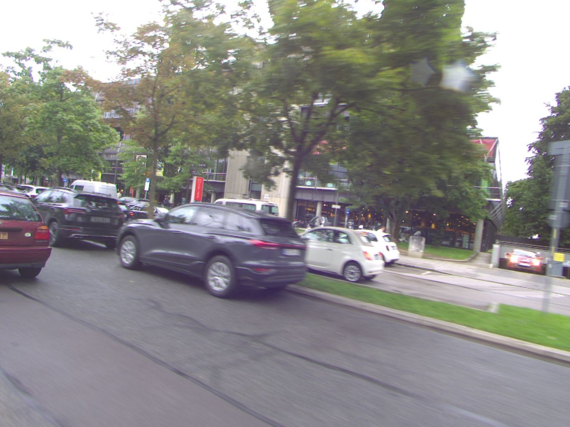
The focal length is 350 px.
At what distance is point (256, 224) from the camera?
640 centimetres

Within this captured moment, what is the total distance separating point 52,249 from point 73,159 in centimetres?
1230

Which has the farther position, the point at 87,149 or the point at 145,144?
the point at 87,149

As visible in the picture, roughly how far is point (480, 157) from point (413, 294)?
375cm

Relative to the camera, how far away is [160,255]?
7.43 meters

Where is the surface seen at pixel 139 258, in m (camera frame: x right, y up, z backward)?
(-3.19, -0.95, -7.90)

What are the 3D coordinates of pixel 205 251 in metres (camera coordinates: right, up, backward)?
(-1.50, -0.70, -6.73)

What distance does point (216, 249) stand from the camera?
644cm

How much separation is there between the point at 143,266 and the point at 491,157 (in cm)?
851

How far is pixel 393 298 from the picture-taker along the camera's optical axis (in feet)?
24.5

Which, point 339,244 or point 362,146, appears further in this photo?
point 339,244

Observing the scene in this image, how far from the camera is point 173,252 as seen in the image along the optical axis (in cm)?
727

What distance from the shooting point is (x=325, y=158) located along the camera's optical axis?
36.4 ft

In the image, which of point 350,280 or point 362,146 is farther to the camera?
point 350,280

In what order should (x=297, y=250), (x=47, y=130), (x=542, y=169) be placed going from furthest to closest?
(x=542, y=169), (x=47, y=130), (x=297, y=250)

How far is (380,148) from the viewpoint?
7.59m

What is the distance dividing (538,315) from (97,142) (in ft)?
60.8

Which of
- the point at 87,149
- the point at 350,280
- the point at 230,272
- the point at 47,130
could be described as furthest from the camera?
the point at 87,149

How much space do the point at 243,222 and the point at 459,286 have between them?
9.39 meters

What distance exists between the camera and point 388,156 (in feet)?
27.1

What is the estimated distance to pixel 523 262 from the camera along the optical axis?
1912cm

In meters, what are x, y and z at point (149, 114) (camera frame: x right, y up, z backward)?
(-4.46, 3.16, -12.00)

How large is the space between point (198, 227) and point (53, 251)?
240 cm
